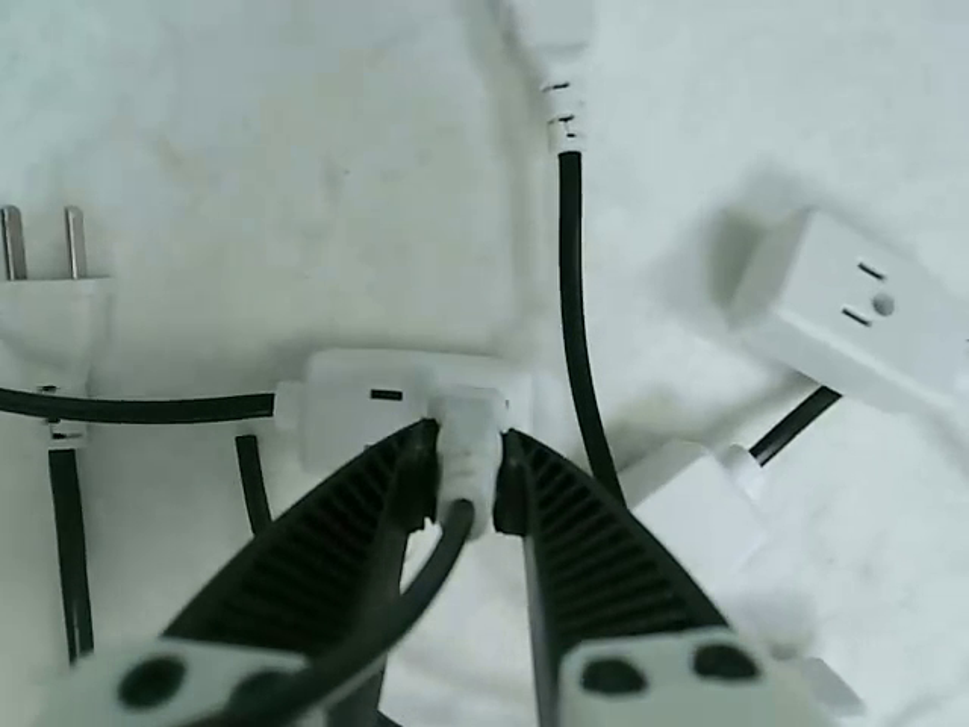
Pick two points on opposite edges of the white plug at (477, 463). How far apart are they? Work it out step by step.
Actual span ≈ 1.2 cm
Edges: (438, 463), (500, 463)
Apparent span = 500 − 438 = 62 px
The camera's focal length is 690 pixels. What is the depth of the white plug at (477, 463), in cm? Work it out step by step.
Distance from the camera = focal length × actual span ÷ apparent span = 690 × 1.2 ÷ 62 = 13.4 cm
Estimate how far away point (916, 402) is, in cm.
15.3
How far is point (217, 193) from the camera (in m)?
0.164
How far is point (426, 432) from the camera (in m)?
0.131
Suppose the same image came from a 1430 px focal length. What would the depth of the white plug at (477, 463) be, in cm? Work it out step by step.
Distance from the camera = focal length × actual span ÷ apparent span = 1430 × 1.2 ÷ 62 = 27.7 cm
